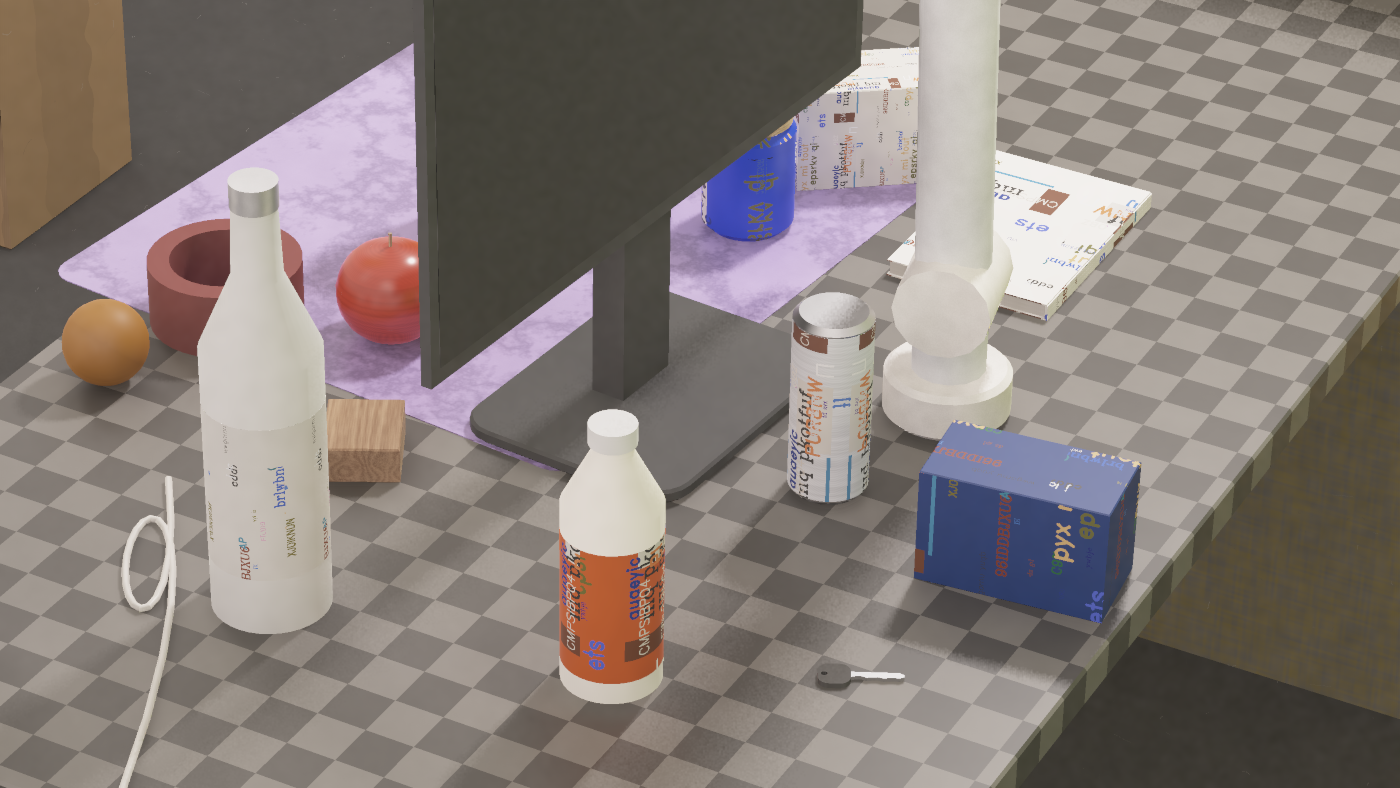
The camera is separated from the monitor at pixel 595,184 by 2.71 metres.
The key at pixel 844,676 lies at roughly 2.61 metres from the camera.
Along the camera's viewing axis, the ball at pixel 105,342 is 2.84 metres out.
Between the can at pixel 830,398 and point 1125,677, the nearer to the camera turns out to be the can at pixel 830,398.
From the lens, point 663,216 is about 2.82 metres away.
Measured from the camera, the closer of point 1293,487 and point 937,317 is point 937,317.
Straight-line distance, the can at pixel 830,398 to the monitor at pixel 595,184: 0.20 metres.
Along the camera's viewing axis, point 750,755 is 2.55 metres out.
